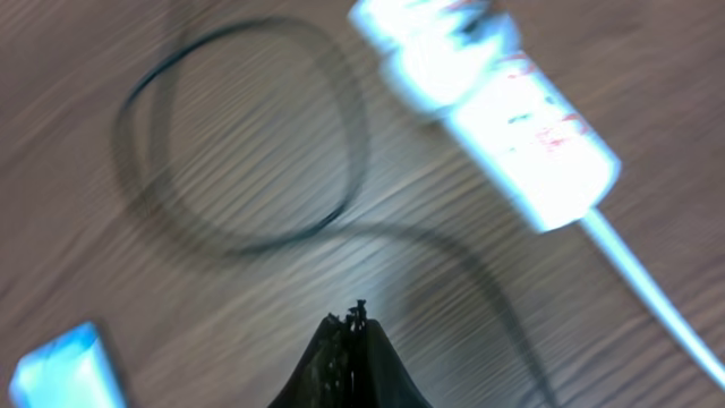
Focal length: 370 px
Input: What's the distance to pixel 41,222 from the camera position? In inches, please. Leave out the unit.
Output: 12
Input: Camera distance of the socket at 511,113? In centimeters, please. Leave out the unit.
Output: 24
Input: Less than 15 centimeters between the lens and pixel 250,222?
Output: no
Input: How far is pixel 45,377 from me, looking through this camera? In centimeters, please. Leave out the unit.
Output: 28
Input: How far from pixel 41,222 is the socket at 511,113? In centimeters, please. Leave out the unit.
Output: 38
